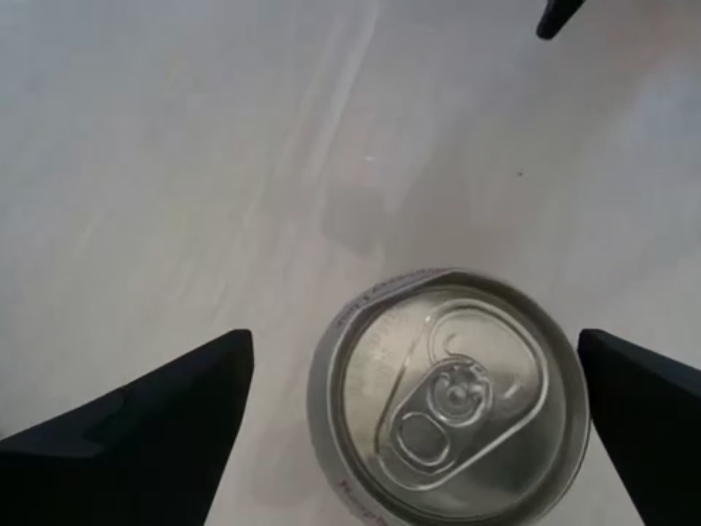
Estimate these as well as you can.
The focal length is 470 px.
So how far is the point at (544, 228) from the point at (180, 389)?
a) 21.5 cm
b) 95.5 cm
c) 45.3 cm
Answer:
a)
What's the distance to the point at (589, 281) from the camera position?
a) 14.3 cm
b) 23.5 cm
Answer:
b)
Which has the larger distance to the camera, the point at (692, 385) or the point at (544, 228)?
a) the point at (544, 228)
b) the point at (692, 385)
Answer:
a)
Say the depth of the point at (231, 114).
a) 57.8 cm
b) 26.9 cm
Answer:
b)
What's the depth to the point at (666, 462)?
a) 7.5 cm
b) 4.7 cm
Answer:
a)
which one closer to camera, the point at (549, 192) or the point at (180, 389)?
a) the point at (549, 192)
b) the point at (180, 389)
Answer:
b)
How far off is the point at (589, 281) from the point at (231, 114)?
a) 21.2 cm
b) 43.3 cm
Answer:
a)
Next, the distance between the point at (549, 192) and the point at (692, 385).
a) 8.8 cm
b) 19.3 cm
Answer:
b)
